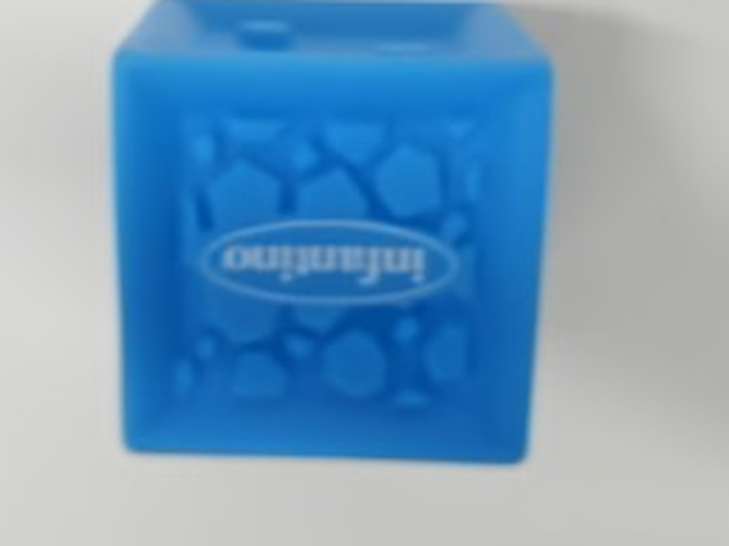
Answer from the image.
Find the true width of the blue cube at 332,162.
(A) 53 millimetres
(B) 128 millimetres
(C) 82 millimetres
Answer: (A)
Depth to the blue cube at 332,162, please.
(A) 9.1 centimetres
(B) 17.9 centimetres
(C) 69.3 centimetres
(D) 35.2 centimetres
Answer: (B)
